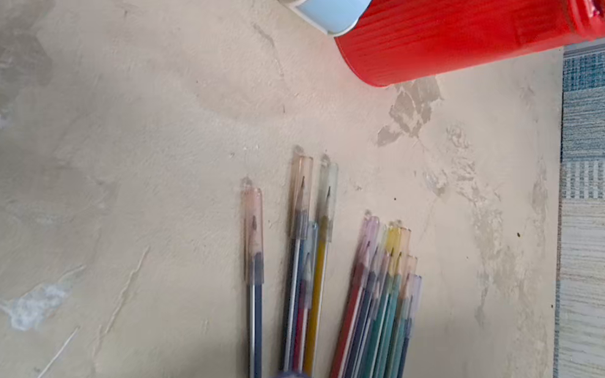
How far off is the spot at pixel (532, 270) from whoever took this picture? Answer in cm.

around 57.1 cm

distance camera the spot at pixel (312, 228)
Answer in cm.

around 25.3 cm

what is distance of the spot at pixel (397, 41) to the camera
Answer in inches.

around 10.0 in

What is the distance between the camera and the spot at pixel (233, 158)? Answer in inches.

around 8.4 in

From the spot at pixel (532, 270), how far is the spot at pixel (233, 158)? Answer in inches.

around 20.3 in

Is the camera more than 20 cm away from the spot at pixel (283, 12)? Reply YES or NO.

YES

